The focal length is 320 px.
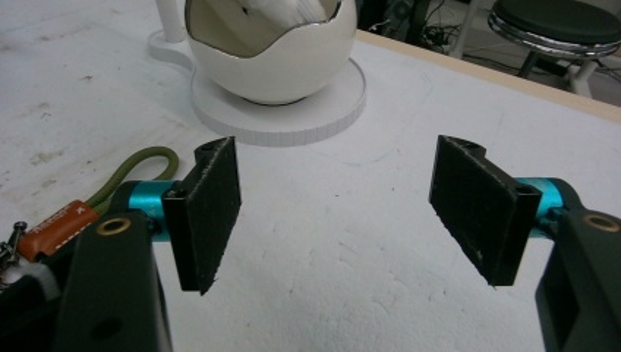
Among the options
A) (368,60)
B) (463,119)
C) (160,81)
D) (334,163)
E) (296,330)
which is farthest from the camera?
(368,60)

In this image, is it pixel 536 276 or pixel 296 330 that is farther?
pixel 536 276

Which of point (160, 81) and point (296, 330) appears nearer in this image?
point (296, 330)

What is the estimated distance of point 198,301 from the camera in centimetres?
17.1

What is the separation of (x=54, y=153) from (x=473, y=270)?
30.9 cm

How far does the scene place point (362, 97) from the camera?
28.9cm

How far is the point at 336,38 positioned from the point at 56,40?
356 millimetres

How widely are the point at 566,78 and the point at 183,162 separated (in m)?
1.929

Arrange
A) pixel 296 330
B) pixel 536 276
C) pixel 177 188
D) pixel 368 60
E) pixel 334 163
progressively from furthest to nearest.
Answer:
1. pixel 368 60
2. pixel 334 163
3. pixel 536 276
4. pixel 296 330
5. pixel 177 188

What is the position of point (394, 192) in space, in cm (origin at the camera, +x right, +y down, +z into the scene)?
(6.1, 1.1, 22.9)

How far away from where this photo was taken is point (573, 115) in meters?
0.306

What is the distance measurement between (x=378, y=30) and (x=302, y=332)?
1731 millimetres

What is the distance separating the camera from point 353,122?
28.2 cm

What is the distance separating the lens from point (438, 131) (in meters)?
0.279

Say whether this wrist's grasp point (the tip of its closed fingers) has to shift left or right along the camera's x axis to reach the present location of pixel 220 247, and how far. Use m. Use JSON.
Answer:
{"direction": "left", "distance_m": 0.036}

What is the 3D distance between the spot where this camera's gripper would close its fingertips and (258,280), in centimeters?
9.3

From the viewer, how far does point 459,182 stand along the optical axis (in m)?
0.102

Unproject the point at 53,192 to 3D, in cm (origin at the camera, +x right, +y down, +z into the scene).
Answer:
(-17.6, 1.1, 21.7)

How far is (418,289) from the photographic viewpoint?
180 millimetres

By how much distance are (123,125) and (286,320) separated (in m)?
0.214

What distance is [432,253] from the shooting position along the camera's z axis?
0.643 ft

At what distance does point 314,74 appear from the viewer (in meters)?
0.234

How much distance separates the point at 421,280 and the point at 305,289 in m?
0.067

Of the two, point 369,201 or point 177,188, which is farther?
point 369,201

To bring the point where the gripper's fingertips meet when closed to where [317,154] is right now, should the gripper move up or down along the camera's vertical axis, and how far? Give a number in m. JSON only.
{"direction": "up", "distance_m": 0.026}

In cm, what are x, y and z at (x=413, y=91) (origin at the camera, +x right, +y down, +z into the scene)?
(10.6, -8.6, 32.2)

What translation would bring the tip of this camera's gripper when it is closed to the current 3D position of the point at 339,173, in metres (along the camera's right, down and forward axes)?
(0.013, -0.011, 0.127)
